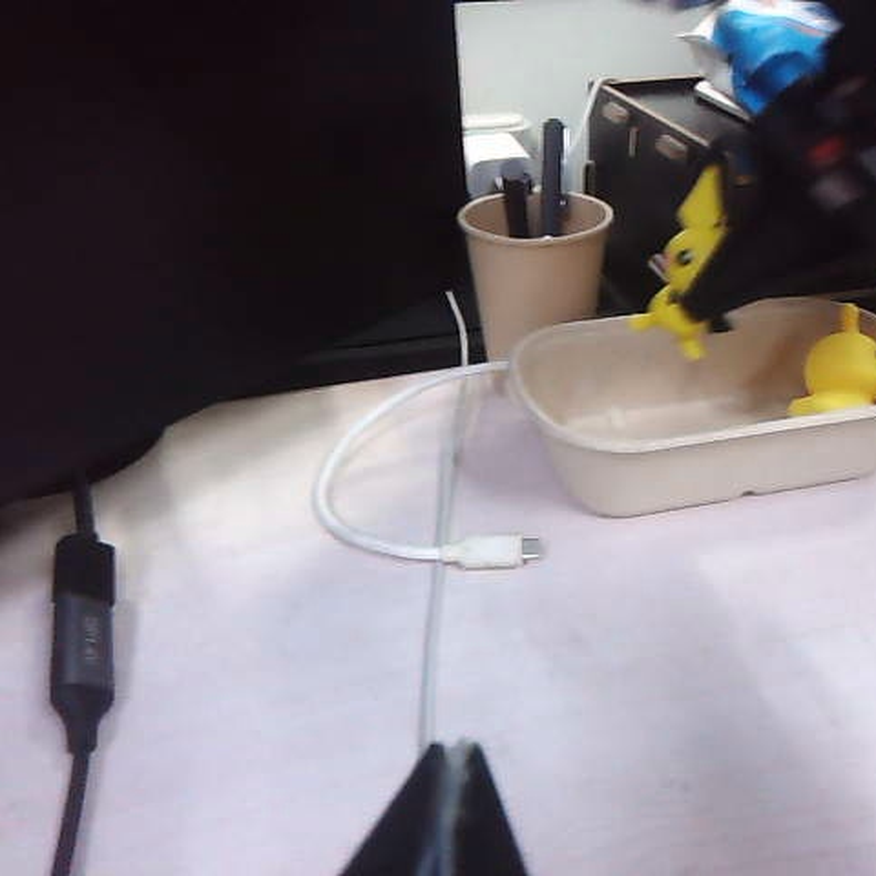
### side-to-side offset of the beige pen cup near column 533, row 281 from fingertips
4 millimetres right

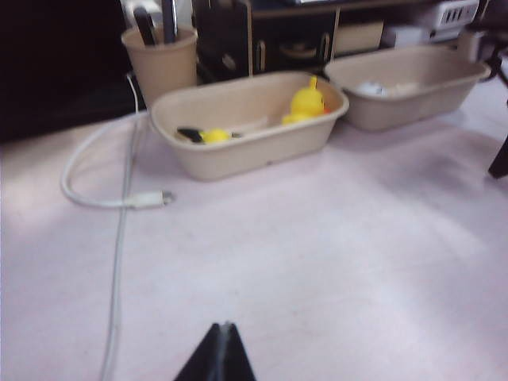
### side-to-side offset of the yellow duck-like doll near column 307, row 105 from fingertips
53 millimetres right

